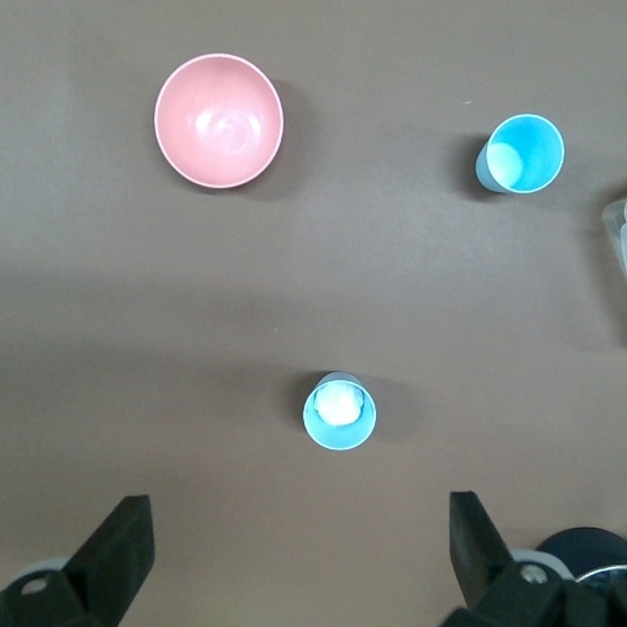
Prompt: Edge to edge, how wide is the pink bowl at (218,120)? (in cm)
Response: Looks like 13 cm.

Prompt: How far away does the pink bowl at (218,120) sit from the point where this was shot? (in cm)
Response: Its depth is about 55 cm.

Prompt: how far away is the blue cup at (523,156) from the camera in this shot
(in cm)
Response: Maybe 56 cm.

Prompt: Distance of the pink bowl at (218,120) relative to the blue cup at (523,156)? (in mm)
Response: About 337 mm, straight-line.

